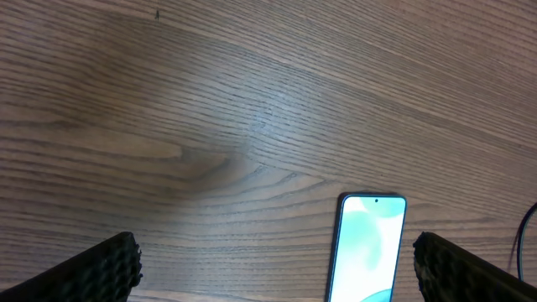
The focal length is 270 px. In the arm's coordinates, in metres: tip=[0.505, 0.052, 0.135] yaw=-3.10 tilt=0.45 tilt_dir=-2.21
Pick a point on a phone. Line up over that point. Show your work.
Phone: at (370, 214)
Spot straight below the gripper: (218, 173)
Error right in the picture ≈ 0.144 m
Error up in the picture ≈ -0.045 m
Picture right, in the arm's axes = (cos(yaw), sin(yaw)) = (cos(-3.10), sin(-3.10)) = (-0.999, -0.042)
Picture up, in the arm's axes = (-sin(yaw), cos(yaw)) = (0.042, -0.999)
Move = error right * picture right + error up * picture up = 0.144 * (-0.999, -0.042) + (-0.045) * (0.042, -0.999) = (-0.146, 0.039) m
New position = tip + move = (0.505, 0.052) + (-0.146, 0.039) = (0.359, 0.091) m
Distance to move = sqrt((-0.146)^2 + 0.039^2) = 0.151 m
Lined up before moving (within 0.02 m)? 0.151 >= 0.02, so no
